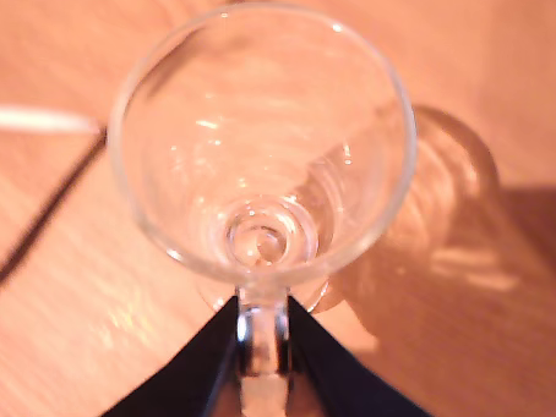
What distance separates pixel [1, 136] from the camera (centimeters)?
26.6cm.

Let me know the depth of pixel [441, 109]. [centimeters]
25.6cm.

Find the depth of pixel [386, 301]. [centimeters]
24.7cm.

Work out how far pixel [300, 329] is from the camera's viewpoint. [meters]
0.112m.

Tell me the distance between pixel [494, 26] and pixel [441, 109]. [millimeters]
46mm.

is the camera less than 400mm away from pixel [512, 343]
Yes.

